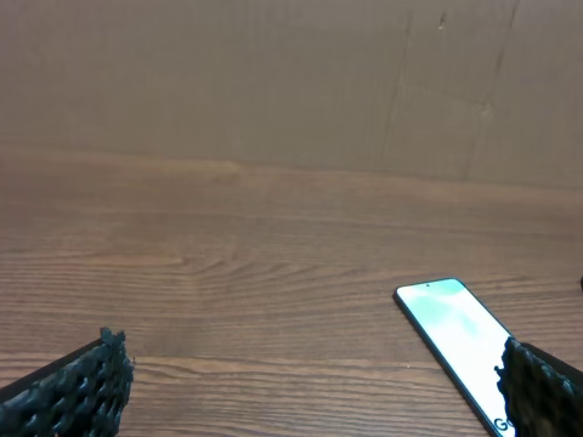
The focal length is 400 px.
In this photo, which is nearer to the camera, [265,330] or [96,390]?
[96,390]

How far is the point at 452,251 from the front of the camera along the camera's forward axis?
44.6cm

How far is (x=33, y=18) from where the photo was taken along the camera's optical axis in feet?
1.758

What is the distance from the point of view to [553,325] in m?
0.350

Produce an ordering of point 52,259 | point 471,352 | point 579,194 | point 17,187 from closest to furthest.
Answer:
point 471,352 < point 52,259 < point 17,187 < point 579,194

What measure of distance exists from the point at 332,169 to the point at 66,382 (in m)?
0.572

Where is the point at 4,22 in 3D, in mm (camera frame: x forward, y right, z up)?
(538, -373, 256)

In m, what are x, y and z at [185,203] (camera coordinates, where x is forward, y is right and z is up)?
(0.498, -0.130, 0.019)

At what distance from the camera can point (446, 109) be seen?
58.3 centimetres

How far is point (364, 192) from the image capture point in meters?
0.562

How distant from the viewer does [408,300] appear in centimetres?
35.7

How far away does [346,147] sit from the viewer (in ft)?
2.012

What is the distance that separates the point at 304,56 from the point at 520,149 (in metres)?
0.375

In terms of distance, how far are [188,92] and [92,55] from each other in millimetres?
133

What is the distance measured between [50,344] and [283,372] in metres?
0.174

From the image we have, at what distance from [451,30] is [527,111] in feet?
0.583

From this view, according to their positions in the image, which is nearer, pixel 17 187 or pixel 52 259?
pixel 52 259

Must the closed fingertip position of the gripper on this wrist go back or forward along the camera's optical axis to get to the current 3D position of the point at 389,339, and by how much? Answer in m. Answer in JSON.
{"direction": "forward", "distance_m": 0.230}

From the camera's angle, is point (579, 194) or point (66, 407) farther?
point (579, 194)

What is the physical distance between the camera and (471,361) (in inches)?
11.80

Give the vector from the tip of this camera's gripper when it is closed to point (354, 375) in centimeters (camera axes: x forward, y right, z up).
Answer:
(19.7, 4.1, -8.4)

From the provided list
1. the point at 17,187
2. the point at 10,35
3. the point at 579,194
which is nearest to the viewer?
the point at 17,187

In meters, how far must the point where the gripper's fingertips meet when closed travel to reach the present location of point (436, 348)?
0.253

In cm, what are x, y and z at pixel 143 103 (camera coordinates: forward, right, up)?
(58.5, -21.2, 16.6)

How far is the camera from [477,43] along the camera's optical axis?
0.539 m

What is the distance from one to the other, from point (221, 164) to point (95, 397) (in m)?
0.538

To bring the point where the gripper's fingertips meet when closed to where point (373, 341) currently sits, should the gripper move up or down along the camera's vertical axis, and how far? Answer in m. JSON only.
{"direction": "down", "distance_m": 0.068}
